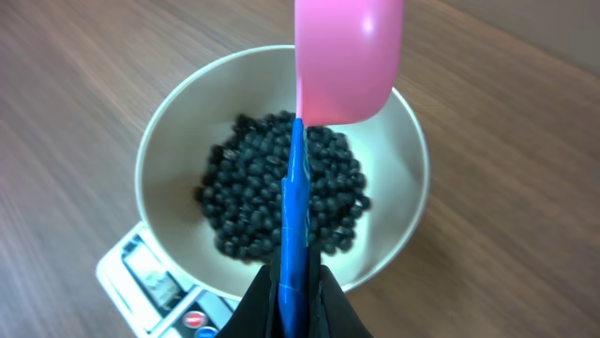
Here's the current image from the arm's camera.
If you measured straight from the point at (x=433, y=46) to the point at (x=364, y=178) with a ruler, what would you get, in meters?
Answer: Around 0.216 m, point to point.
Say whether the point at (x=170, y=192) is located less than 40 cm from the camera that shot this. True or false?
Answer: true
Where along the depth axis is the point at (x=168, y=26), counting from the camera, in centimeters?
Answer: 38.3 cm, roughly.
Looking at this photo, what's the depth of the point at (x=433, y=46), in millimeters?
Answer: 345 mm.
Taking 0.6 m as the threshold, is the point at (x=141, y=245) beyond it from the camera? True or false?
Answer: false
